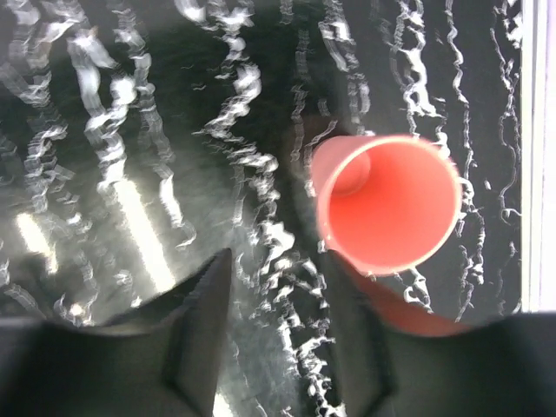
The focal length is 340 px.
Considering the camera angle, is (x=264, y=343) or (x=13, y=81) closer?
(x=13, y=81)

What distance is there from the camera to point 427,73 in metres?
0.306

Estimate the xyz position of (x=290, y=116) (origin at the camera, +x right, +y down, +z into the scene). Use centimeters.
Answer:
(0.8, -8.6, 30.9)

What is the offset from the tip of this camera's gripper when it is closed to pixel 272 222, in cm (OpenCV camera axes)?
(-0.7, -0.9, 19.1)

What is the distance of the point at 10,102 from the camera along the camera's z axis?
0.285 meters

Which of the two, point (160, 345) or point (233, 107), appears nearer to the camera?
point (160, 345)

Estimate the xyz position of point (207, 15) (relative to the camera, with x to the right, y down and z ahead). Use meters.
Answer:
(-0.061, -0.162, 0.277)

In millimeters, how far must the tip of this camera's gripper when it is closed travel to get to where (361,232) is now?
124

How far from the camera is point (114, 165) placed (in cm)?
30.9

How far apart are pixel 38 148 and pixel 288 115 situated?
8.83 inches

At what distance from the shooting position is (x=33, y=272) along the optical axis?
335 mm

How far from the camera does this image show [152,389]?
0.060 meters

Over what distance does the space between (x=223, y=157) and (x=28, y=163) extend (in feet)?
0.572

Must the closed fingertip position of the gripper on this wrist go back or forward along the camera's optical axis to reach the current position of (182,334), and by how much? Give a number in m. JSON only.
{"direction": "back", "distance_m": 0.074}

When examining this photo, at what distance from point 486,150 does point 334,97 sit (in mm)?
165

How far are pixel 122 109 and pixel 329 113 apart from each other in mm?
184

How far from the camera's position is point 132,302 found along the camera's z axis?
35.5cm

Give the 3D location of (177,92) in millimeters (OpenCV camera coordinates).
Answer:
(-90, -104, 294)

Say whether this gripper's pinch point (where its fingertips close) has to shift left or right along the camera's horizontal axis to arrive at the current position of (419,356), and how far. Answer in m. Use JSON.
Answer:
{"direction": "right", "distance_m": 0.021}

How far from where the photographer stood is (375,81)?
305 millimetres

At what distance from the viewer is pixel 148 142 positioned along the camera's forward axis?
30.5 cm

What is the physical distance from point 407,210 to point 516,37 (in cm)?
20.5

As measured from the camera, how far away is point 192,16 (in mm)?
276

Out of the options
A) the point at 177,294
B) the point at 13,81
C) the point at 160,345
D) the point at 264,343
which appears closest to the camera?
the point at 160,345

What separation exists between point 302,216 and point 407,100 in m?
0.146

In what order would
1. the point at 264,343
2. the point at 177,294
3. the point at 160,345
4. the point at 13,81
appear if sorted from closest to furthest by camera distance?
the point at 160,345, the point at 177,294, the point at 13,81, the point at 264,343

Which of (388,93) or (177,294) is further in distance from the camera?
(388,93)
